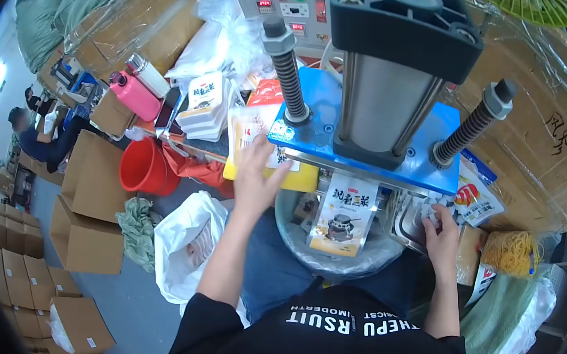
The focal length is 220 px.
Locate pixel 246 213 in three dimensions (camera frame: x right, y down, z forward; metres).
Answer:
(-0.057, 0.057, 0.325)

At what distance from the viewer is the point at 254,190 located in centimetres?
32.8

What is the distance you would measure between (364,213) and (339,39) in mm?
339

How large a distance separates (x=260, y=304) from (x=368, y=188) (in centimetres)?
34.5

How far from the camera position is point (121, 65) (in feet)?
1.631

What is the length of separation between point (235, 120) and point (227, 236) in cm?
26.1

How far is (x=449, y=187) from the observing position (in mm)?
189

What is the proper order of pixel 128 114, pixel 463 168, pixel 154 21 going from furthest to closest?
pixel 128 114 > pixel 154 21 > pixel 463 168

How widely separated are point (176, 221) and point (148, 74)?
56.0cm

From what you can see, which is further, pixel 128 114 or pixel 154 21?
pixel 128 114

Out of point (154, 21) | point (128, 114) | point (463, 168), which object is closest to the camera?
point (463, 168)

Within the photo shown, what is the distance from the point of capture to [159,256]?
26.62 inches

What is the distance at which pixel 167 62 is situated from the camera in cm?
67.1

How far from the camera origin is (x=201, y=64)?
594 mm

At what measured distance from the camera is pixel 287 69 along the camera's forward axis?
170 millimetres

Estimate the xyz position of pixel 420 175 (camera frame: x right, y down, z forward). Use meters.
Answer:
(0.149, 0.000, 0.201)

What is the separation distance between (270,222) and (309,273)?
0.171m

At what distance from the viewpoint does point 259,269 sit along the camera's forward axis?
0.464m

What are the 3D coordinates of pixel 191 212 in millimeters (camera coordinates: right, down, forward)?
(-357, 142, 767)

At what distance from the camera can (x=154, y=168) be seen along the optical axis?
1.073 metres

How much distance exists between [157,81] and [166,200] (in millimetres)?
953
